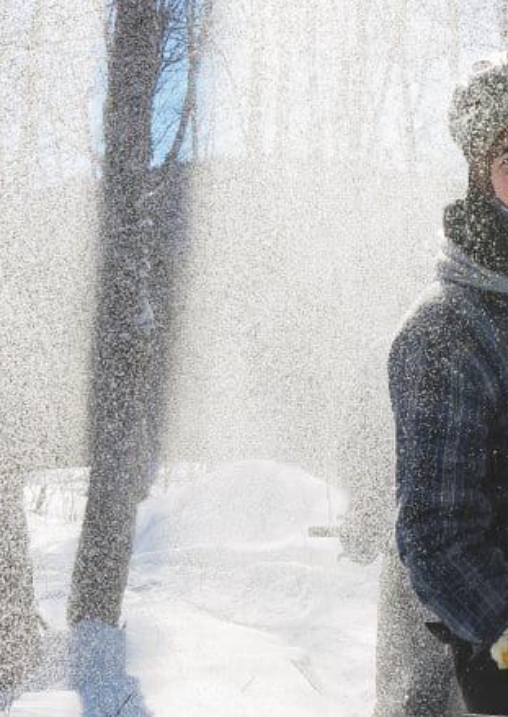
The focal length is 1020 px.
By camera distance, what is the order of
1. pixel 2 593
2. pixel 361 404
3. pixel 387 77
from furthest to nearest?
1. pixel 387 77
2. pixel 2 593
3. pixel 361 404

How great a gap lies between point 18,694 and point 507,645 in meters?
4.10

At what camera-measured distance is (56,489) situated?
14.7 metres

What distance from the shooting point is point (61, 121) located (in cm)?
1161

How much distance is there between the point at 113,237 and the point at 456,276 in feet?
16.4

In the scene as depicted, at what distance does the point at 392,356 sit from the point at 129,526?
5049 millimetres

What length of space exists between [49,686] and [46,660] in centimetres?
59

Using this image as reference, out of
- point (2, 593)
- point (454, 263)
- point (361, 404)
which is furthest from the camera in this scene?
point (2, 593)

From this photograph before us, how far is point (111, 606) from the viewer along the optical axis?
6.74 metres

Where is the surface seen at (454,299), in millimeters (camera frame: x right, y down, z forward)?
(397, -116, 1989)

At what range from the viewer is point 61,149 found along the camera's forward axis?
431 inches

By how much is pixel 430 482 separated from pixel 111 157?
5.43 m

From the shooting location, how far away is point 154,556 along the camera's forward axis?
10.4 m

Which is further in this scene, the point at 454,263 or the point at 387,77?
the point at 387,77

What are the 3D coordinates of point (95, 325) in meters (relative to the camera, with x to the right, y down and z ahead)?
(-1.00, -0.20, 6.72)

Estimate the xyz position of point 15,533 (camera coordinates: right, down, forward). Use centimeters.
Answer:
(-137, 103, 610)

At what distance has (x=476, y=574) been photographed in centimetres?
177

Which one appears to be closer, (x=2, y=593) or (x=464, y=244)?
(x=464, y=244)

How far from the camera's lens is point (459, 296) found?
1.99 metres

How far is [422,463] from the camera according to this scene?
6.21ft

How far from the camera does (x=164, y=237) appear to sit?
2419 cm

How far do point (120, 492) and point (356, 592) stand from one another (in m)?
2.48

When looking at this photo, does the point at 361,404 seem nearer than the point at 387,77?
Yes
